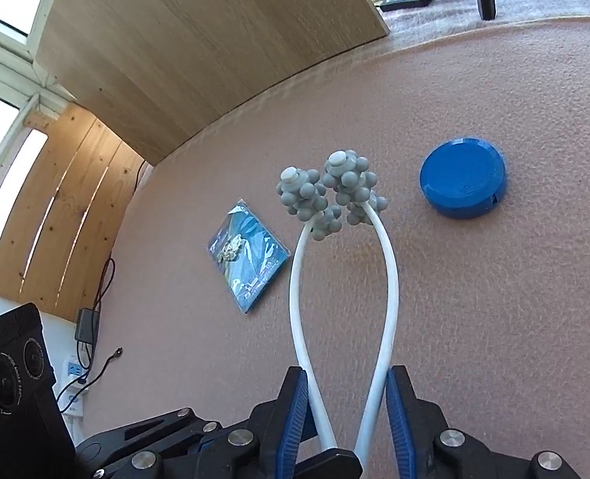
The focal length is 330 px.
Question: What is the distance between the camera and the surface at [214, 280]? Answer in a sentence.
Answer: Seen from the camera, the surface at [214, 280] lies at a depth of 12 inches.

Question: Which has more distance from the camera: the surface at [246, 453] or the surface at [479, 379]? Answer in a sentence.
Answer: Comparing the surface at [246, 453] and the surface at [479, 379], the more distant object is the surface at [479, 379].

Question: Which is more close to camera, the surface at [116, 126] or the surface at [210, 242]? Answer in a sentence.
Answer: Weighing the surface at [116, 126] against the surface at [210, 242] for camera distance, the nearer is the surface at [210, 242].

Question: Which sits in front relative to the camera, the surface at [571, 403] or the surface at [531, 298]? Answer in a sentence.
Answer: From the camera's viewpoint, the closer of the surface at [571, 403] and the surface at [531, 298] is the surface at [571, 403].

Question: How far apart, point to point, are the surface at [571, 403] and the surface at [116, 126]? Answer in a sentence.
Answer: Going straight from the surface at [571, 403] to the surface at [116, 126] covers 30 inches.

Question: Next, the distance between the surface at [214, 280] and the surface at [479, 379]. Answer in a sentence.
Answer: The vector from the surface at [214, 280] to the surface at [479, 379] has a length of 9 inches.

